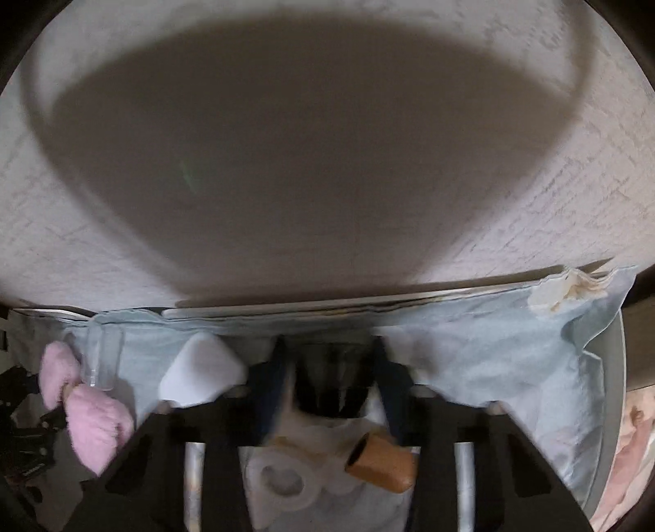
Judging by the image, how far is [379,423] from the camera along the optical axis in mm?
105

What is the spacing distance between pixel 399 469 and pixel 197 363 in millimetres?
116

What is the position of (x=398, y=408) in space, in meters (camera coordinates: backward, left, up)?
(-0.075, -0.024, -0.045)

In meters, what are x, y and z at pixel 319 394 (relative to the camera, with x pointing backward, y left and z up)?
(-0.096, 0.004, -0.048)

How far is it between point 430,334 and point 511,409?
7.0 centimetres

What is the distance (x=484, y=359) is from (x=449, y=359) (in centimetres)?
2.1

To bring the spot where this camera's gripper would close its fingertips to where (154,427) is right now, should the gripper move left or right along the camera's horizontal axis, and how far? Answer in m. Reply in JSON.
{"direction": "left", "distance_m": 0.057}

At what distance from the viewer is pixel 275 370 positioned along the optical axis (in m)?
0.092

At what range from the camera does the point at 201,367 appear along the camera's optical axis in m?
0.118

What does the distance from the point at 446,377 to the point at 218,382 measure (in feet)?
0.383

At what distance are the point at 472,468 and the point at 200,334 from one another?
13.9cm

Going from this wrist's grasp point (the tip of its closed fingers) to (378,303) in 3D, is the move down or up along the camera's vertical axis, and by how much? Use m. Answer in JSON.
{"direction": "up", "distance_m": 0.026}

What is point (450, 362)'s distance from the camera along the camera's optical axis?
4.38 inches

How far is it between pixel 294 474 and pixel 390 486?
5.0 cm

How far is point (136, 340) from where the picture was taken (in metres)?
0.128

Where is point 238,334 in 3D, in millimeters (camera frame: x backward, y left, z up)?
(-121, 46, -29)

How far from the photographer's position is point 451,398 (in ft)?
0.347

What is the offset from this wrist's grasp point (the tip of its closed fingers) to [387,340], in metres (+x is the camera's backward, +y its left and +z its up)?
(0.012, -0.028, 0.006)

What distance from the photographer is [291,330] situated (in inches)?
4.48

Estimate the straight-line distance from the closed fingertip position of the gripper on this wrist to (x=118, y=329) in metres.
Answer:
0.152

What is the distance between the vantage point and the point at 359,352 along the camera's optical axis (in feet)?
0.335

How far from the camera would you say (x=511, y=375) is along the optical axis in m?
0.102
